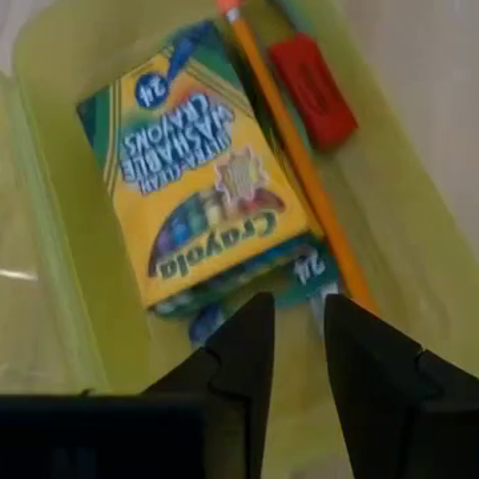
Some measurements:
Q1. So between the yellow-green crayon box near <205, 201> and the red eraser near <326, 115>, which one is the smaller item in reality?
A1. red eraser

Q2. hey, quick one: which side does the red eraser need to scoot toward to be centred horizontally in the picture?
A2. left

Q3. vertically in the picture, does the yellow-green crayon box near <205, 201> go down or up to reach the red eraser?
A3. up

Q4. Which direction, right or left, would a robot push the yellow-green crayon box near <205, 201> to get it to the red eraser?
A4. right

